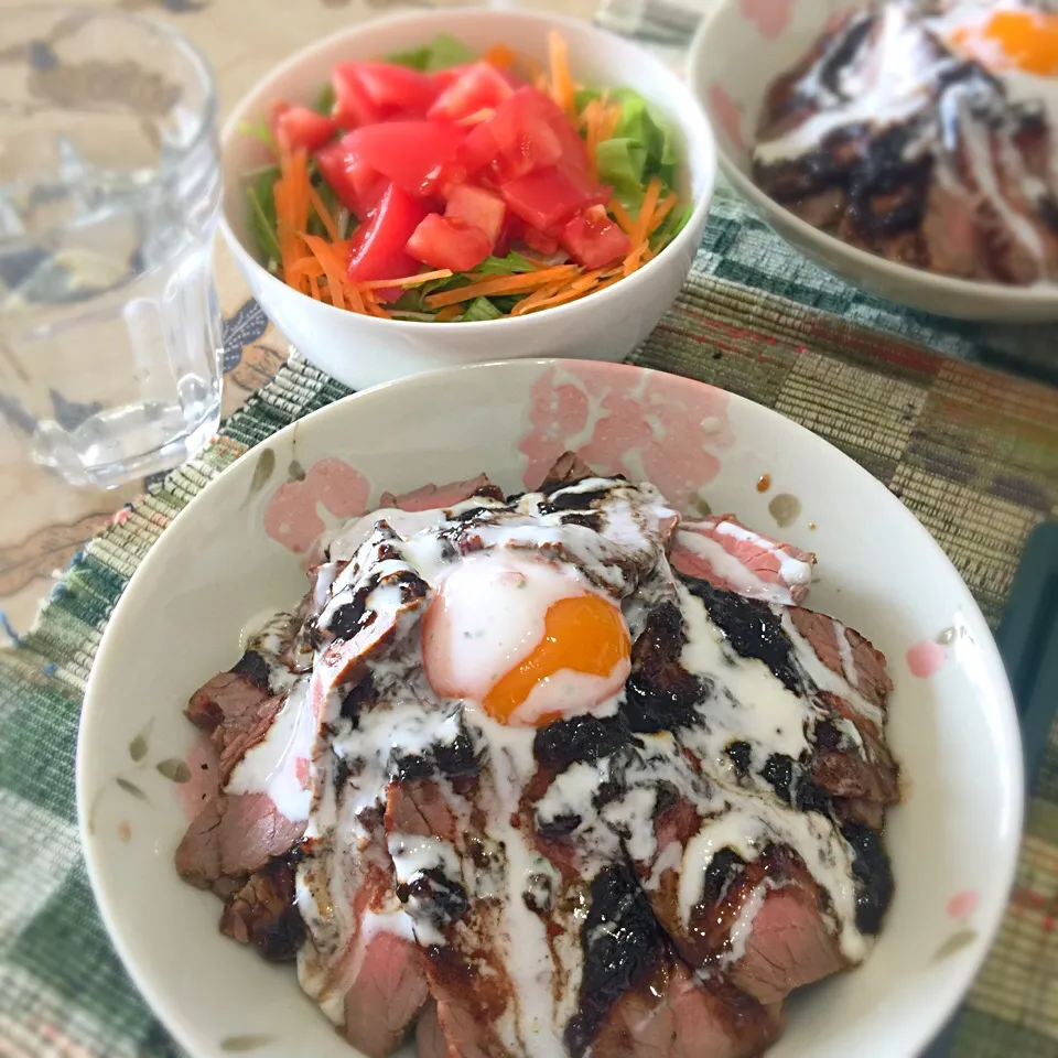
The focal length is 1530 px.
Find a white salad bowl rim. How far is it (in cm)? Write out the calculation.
Location: (397, 20)
Edges: (225, 126), (714, 179)
Apparent size = √((714 − 225)² + (179 − 126)²) = 492 px
Physical size ≈ 13.2 cm
Distance = focal length × physical size / apparent size = 1530 × 13.2 / 492 = 41.0 cm
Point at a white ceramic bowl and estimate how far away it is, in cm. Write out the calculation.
Location: (489, 338)
Edges: (234, 246), (714, 171)
Apparent size = √((714 − 234)² + (246 − 171)²) = 486 px
Physical size ≈ 12.3 cm
Distance = focal length × physical size / apparent size = 1530 × 12.3 / 486 = 38.7 cm
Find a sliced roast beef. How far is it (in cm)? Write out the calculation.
Location: (742, 560)
Edges: (675, 539), (810, 581)
Apparent size = √((810 − 675)² + (581 − 539)²) = 141 px
Physical size ≈ 3.3 cm
Distance = focal length × physical size / apparent size = 1530 × 3.3 / 141 = 35.8 cm
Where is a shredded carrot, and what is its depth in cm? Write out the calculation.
Location: (503, 285)
Edges: (427, 302), (578, 270)
Apparent size = √((578 − 427)² + (302 − 270)²) = 154 px
Physical size ≈ 3.9 cm
Distance = focal length × physical size / apparent size = 1530 × 3.9 / 154 = 38.7 cm
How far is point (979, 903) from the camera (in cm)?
29.9
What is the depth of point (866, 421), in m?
0.408
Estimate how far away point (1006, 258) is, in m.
0.409
